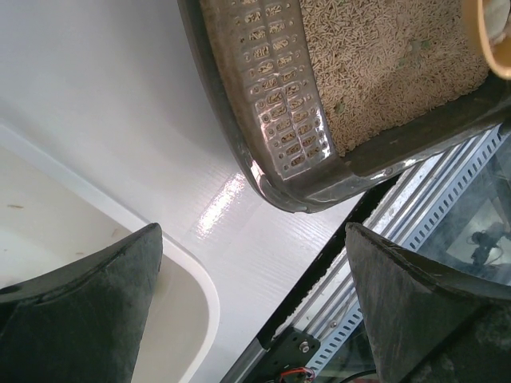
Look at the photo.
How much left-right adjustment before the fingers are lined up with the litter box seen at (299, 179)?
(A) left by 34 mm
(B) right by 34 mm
(B)
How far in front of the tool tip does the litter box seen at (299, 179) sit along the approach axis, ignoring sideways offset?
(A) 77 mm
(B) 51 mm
(A)
